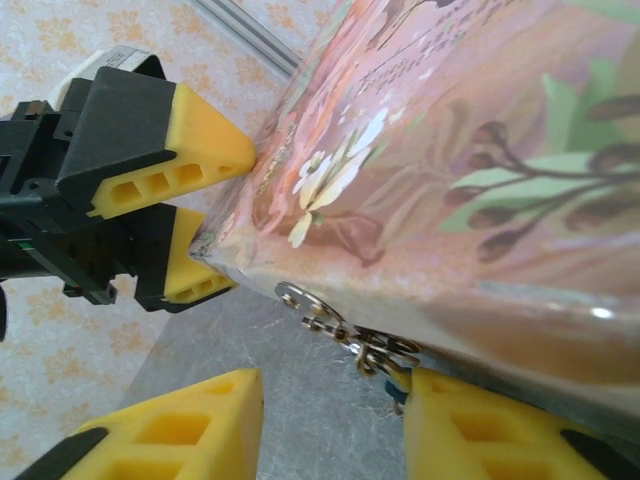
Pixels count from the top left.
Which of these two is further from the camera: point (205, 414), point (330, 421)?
point (330, 421)
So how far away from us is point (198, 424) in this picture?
roughly 6.9 centimeters
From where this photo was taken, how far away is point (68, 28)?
roughly 57.2 centimeters
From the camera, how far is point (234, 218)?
roughly 13.9 centimeters
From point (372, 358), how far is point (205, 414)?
roughly 3.7 centimeters
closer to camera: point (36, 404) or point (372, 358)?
point (372, 358)
